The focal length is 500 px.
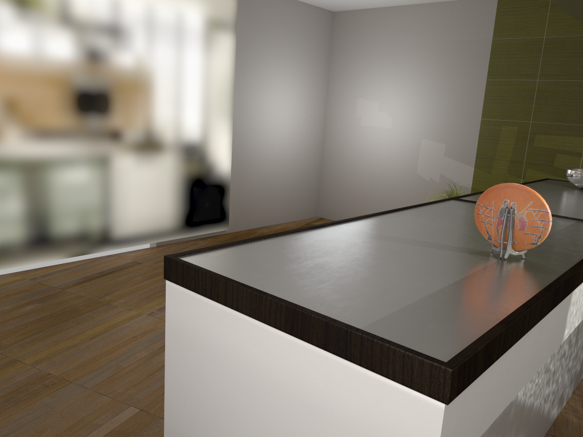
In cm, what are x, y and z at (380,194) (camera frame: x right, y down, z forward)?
(114, -30, 648)

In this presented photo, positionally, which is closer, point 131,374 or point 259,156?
point 131,374

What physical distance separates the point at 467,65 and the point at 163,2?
326 cm

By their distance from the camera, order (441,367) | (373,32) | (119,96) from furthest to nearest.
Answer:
(373,32) → (119,96) → (441,367)

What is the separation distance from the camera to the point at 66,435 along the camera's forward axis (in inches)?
87.4

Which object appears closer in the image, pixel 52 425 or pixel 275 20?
pixel 52 425

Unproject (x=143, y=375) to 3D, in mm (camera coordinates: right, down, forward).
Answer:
(-802, 855, 2742)

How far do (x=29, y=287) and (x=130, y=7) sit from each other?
8.37 feet

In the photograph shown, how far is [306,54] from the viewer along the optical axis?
6370 mm

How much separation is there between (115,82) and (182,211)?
148 cm

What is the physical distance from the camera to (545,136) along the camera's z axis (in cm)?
512

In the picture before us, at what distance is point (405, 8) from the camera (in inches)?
234

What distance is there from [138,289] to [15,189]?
1282mm

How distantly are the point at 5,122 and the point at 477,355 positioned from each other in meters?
4.13

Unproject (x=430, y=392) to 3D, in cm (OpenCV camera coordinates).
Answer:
(19, 24, 71)

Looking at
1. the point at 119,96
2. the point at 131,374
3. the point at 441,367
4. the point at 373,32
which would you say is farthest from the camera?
the point at 373,32

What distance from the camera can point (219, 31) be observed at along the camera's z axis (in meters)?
5.27

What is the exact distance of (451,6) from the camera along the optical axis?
5.59m

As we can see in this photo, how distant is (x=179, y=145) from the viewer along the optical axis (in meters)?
5.15

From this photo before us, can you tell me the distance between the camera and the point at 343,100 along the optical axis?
263 inches

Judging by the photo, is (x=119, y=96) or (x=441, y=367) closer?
(x=441, y=367)

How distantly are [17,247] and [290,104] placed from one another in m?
3.53

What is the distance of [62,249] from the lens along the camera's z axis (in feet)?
14.6
